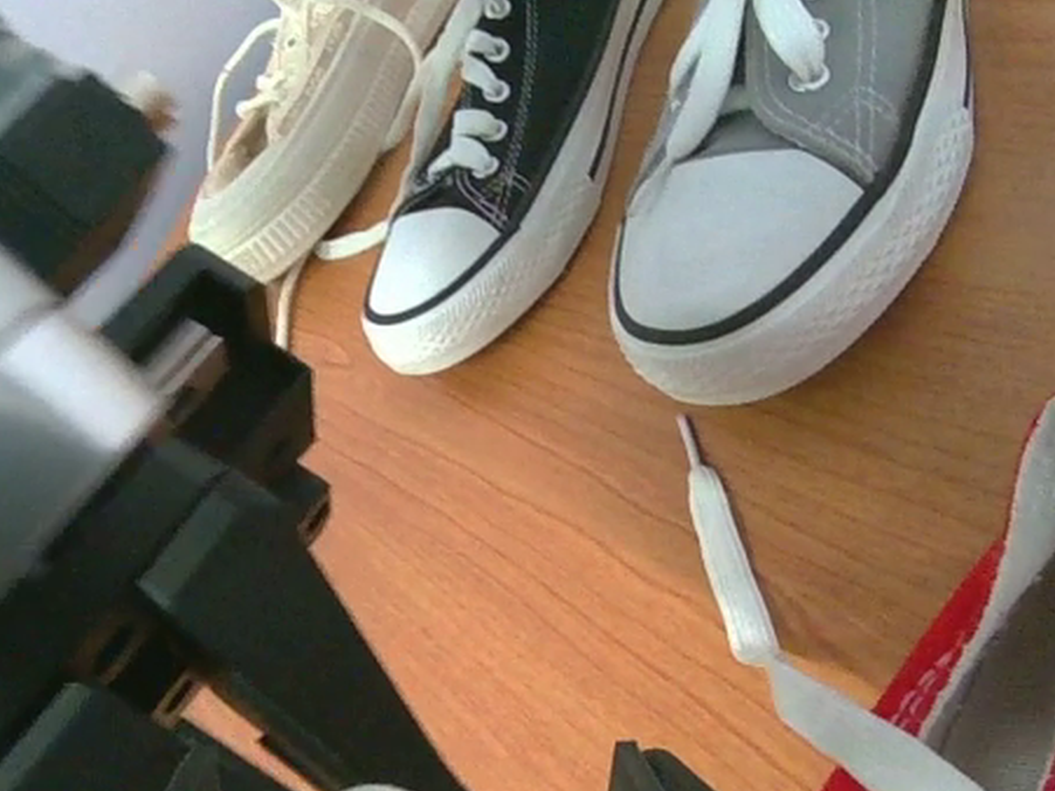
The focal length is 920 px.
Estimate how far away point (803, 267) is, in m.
0.212
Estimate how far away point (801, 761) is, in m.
0.203
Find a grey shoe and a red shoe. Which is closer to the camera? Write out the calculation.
Grey shoe: at (803, 176), depth ≈ 21.6 cm
Red shoe: at (1000, 754), depth ≈ 13.7 cm
Compare the depths: 13.7 < 21.6
Closer to the camera: red shoe
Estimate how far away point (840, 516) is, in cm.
21.9
